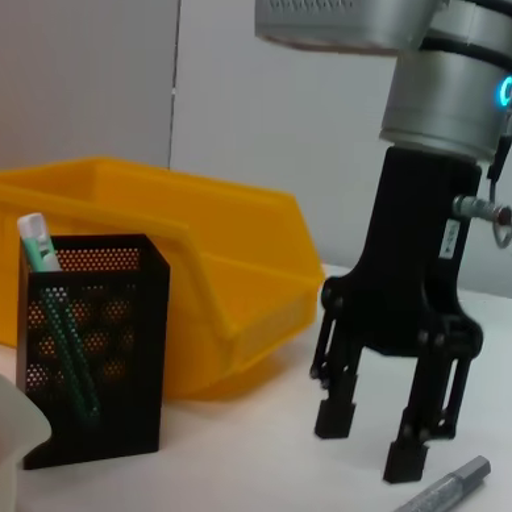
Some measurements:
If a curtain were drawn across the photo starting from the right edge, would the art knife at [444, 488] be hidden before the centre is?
Yes

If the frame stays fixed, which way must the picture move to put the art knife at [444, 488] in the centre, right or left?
Left

